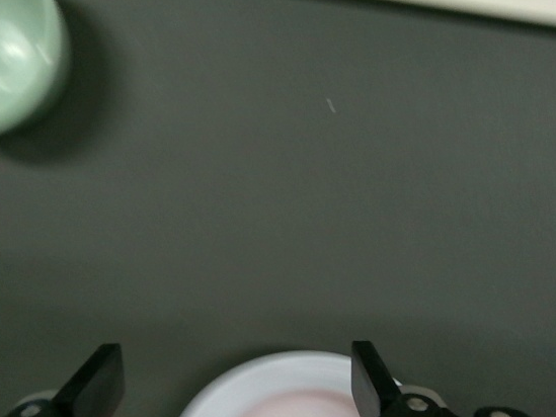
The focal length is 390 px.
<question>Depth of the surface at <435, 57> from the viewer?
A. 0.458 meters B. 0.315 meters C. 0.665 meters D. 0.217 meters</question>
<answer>B.</answer>
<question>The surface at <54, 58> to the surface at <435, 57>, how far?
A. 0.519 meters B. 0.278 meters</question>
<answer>B.</answer>
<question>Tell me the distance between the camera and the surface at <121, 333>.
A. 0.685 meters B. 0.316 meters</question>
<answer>B.</answer>
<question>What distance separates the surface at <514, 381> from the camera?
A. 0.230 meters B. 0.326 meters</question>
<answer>B.</answer>
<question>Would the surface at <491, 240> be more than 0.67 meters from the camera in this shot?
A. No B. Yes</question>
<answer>A.</answer>
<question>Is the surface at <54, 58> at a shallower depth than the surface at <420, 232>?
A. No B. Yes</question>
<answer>B.</answer>
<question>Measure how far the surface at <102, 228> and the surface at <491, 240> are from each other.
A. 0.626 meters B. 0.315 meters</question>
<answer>B.</answer>
